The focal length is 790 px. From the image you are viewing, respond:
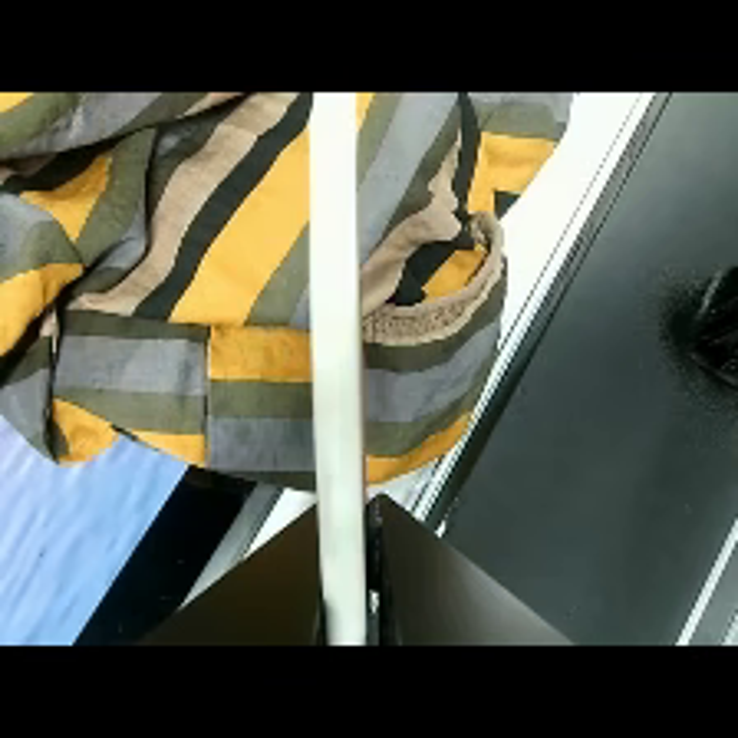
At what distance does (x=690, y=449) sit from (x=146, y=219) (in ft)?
0.941

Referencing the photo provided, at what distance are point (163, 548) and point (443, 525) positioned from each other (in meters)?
0.130

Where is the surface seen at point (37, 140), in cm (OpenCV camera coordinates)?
(-12.1, -9.6, 31.2)

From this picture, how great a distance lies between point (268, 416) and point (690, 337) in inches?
8.99

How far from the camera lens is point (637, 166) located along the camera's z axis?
17.15 inches

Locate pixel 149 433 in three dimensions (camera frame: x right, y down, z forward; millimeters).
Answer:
(-83, 22, 335)

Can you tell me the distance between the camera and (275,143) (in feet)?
1.173

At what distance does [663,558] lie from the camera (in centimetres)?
38.5

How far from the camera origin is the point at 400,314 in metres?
0.337

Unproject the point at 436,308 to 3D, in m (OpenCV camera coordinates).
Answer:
(0.039, -0.032, 0.337)

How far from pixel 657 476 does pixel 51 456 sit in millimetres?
285

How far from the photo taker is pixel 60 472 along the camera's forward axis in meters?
0.357

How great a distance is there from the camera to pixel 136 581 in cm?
35.4

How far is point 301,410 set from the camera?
1.140ft

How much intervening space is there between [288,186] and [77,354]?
0.116 metres

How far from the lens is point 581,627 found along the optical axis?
369mm

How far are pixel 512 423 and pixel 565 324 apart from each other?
0.057 m

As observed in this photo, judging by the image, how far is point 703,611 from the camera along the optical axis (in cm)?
38.2
